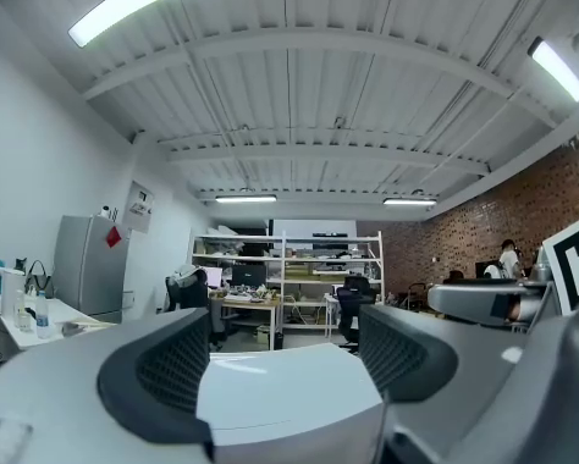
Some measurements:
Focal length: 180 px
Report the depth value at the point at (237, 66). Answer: 156.1cm
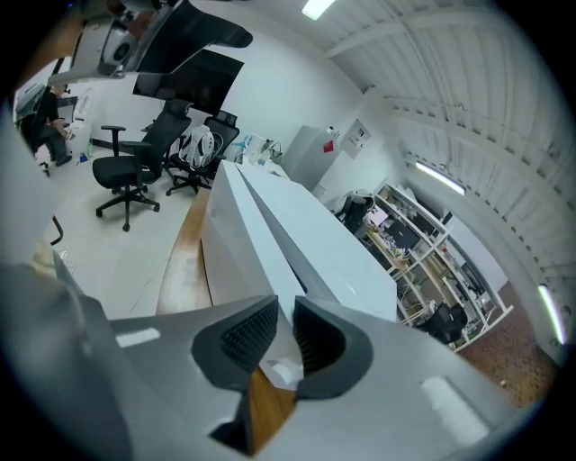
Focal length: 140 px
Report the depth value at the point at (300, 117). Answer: 180.7cm
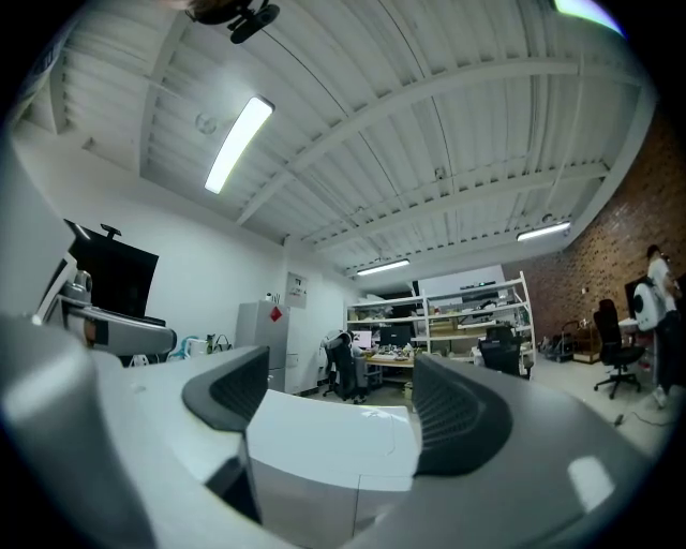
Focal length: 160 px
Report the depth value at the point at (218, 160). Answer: 141.9cm
